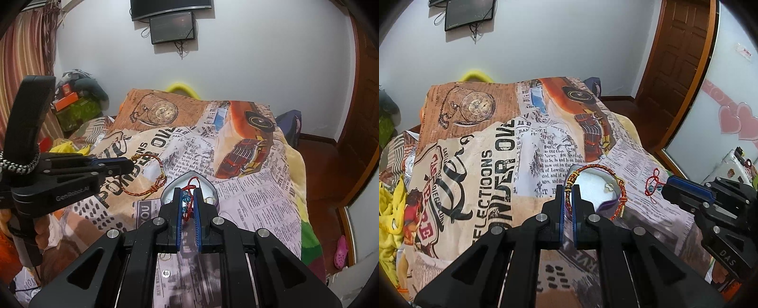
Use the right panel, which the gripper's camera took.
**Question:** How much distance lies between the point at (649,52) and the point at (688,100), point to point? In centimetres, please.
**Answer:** 116.9 cm

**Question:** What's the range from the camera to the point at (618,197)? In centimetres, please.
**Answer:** 21.7 cm

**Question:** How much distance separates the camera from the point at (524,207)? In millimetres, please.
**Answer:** 211 mm

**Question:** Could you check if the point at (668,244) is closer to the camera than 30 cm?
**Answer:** yes

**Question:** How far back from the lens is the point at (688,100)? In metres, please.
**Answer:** 0.759 m

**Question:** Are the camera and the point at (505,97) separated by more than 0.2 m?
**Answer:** yes

